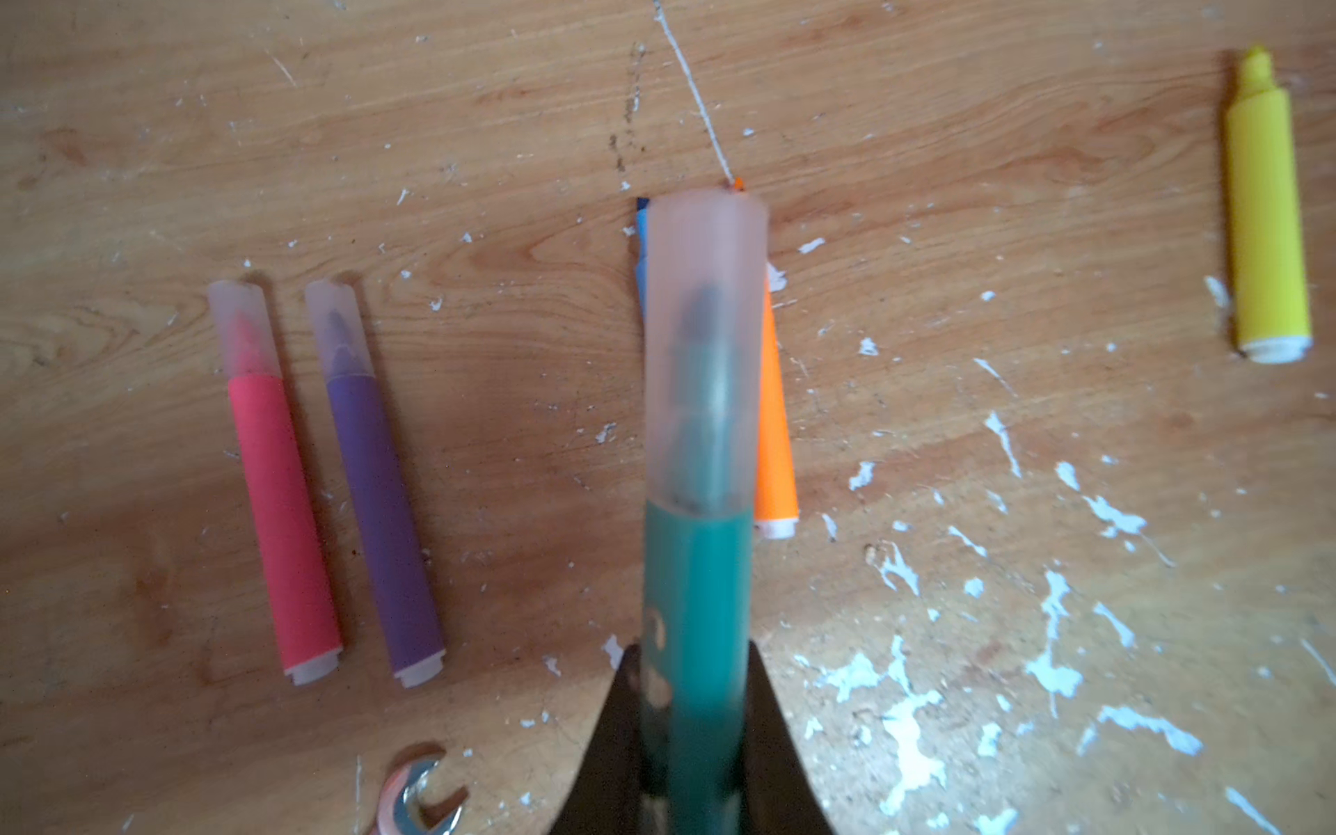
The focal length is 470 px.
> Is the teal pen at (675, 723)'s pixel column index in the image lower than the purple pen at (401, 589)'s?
No
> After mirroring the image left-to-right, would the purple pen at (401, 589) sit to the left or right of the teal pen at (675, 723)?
Right
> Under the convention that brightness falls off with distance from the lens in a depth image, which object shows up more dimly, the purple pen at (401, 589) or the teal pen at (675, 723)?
The purple pen
